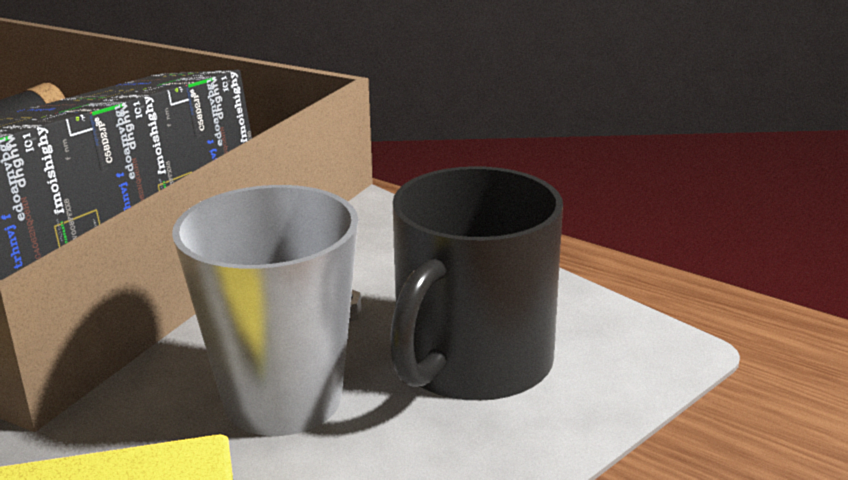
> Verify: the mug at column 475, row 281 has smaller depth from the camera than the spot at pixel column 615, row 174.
yes
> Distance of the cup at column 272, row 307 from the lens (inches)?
16.2 inches
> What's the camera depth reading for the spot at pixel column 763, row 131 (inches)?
119.5 inches
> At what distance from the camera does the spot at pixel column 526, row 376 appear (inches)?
18.7 inches
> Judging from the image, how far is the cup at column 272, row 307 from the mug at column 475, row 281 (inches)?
3.6 inches
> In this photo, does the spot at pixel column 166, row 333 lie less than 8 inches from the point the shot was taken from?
no
